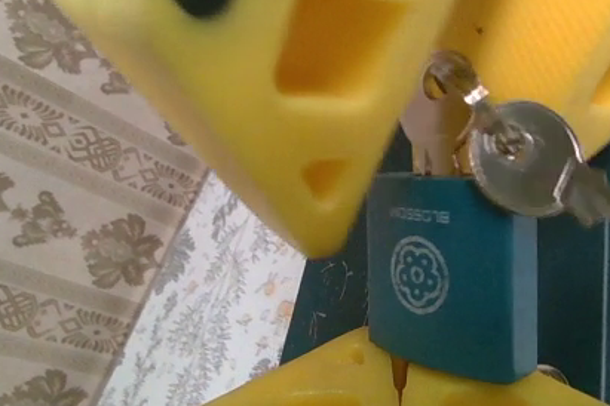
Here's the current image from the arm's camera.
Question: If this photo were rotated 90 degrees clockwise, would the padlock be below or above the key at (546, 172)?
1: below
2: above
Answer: 2: above

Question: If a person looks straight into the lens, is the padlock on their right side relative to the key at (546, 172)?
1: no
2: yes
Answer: 2: yes

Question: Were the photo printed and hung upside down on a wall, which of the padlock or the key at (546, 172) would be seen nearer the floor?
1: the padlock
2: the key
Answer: 2: the key

